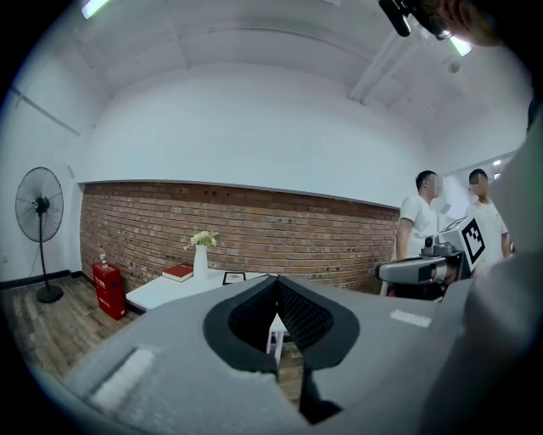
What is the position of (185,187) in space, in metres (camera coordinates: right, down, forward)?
(-0.759, -0.236, 0.988)

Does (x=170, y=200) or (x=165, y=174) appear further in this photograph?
(x=170, y=200)

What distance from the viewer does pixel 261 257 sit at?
1.01 m

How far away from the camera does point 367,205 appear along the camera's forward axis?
3.818 ft

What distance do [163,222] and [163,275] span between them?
0.52 meters

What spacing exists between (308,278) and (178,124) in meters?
1.82

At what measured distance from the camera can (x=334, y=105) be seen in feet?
3.53

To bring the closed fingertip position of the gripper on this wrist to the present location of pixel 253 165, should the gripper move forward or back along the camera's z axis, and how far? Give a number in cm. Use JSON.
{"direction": "forward", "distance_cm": 81.2}

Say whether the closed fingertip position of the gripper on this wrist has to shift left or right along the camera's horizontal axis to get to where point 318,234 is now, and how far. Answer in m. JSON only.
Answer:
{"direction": "right", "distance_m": 0.395}

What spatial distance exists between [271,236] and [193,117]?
128.3 cm

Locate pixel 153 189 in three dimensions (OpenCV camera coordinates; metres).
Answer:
(-1.116, -0.231, 0.949)

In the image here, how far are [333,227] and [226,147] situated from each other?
113.1cm

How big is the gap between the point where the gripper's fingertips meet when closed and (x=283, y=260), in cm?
97.3

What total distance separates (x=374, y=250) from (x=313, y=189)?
97.3 centimetres

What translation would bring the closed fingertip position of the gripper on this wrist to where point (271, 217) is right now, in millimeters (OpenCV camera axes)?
(-18, -31, 935)

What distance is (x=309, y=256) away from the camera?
1049mm

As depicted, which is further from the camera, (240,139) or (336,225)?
(336,225)

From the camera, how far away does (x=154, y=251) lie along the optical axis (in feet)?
2.96

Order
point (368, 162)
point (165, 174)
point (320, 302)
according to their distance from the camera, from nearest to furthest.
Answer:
point (320, 302), point (165, 174), point (368, 162)

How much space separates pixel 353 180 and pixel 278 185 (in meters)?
0.68

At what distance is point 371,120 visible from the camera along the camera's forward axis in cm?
113.0

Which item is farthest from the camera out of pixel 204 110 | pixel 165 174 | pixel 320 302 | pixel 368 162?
pixel 368 162

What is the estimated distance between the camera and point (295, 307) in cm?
7.1

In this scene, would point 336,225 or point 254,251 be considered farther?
point 336,225

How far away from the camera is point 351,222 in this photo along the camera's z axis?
3.687 feet

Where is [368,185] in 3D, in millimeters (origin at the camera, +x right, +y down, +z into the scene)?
(908, -271, 1033)

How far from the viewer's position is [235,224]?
100.9cm
